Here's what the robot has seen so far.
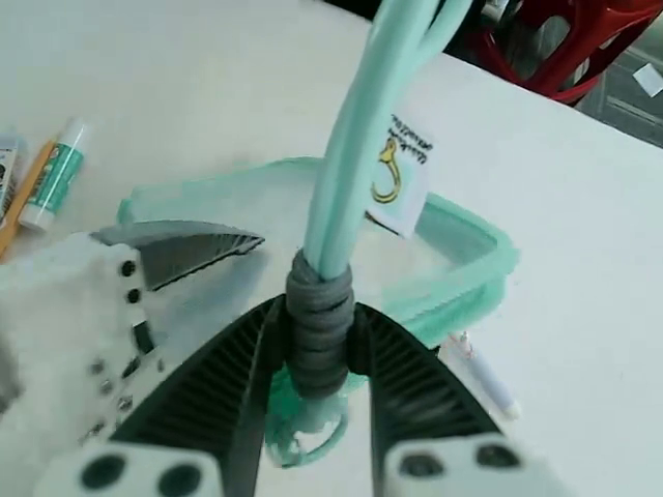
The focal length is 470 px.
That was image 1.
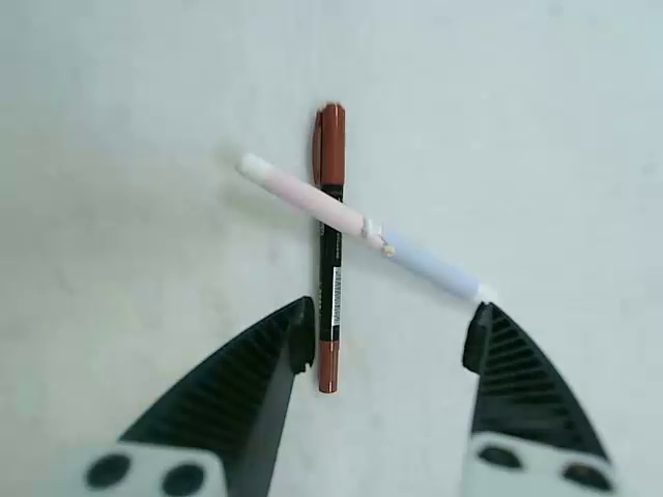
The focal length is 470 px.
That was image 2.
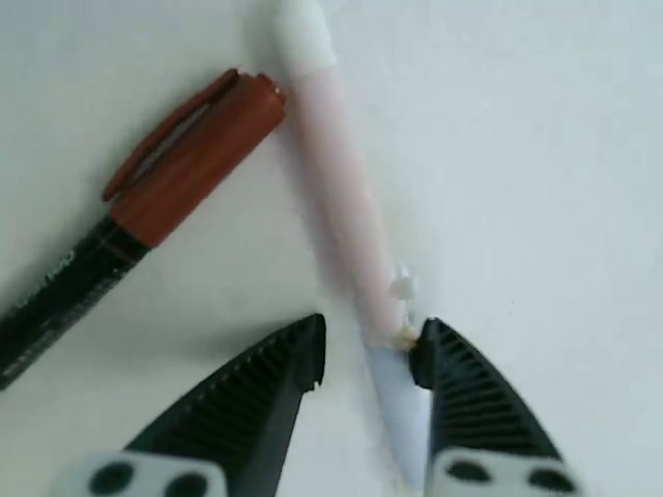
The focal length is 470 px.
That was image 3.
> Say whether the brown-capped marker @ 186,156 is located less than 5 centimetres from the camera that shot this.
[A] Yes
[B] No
[B] No
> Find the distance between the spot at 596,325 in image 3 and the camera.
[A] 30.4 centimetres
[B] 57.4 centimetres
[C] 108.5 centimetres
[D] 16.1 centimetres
[D] 16.1 centimetres
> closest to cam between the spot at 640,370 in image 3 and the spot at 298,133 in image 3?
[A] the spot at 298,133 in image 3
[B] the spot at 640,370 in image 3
[A] the spot at 298,133 in image 3
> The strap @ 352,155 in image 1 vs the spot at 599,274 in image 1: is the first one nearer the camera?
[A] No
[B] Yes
[B] Yes
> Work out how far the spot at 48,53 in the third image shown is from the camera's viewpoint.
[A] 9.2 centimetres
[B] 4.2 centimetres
[A] 9.2 centimetres
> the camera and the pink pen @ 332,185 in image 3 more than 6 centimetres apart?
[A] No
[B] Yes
[B] Yes
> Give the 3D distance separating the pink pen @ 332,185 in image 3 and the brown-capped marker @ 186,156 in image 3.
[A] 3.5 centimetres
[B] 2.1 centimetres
[A] 3.5 centimetres
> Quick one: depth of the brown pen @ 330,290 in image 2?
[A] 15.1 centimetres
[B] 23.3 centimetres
[B] 23.3 centimetres
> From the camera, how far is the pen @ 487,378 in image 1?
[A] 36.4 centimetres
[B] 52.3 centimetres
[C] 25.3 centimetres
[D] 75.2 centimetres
[A] 36.4 centimetres
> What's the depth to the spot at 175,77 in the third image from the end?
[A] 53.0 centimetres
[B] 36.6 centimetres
[B] 36.6 centimetres
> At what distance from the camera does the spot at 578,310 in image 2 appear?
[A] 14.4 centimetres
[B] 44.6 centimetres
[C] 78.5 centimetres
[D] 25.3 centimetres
[D] 25.3 centimetres
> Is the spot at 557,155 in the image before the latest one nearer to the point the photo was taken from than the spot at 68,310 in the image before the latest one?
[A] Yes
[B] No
[B] No
